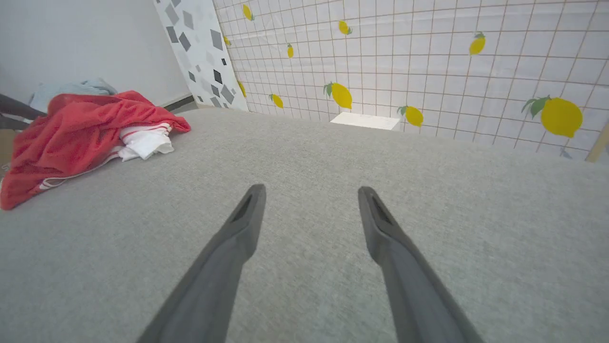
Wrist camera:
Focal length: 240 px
### Give an estimate of the distance between the spot at (72, 128) and the lemon-patterned grid wall at (428, 57). Answer in a sentence.
The Euclidean distance from the spot at (72, 128) to the lemon-patterned grid wall at (428, 57) measures 738mm.

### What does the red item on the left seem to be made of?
It seems to be made of soft fabric.

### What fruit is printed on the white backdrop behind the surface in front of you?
Yellow lemons

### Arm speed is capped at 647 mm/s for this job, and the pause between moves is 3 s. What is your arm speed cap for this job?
647 mm/s

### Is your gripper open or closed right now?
My gripper is open, with a gap between its two fingers.

### Check: the surface at (477, 24) nearer than 1000mm to camera? (Y/N)
Y

